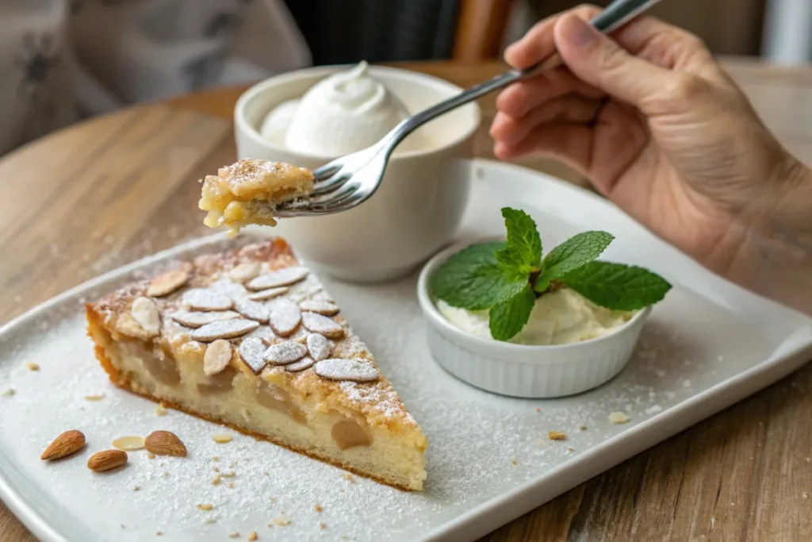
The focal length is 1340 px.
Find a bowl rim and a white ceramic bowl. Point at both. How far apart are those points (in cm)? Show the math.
Bowl rim: pixel (333, 69), depth: about 57.1 cm
White ceramic bowl: pixel (402, 193), depth: about 50.2 cm
Offset in the image plane: about 6.4 cm
Depth offset = 57.1 - 50.2 = 6.9 cm
Distance = sqrt(offset in the image plane^2 + depth offset^2) = sqrt(6.4^2 + 6.9^2) = 9.4 cm
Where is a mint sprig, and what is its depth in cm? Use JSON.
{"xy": [538, 275], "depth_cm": 46.5}
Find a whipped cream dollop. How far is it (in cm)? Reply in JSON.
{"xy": [547, 320], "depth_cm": 46.2}
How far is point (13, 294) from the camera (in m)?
0.517
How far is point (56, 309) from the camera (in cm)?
49.6
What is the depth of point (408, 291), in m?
0.527
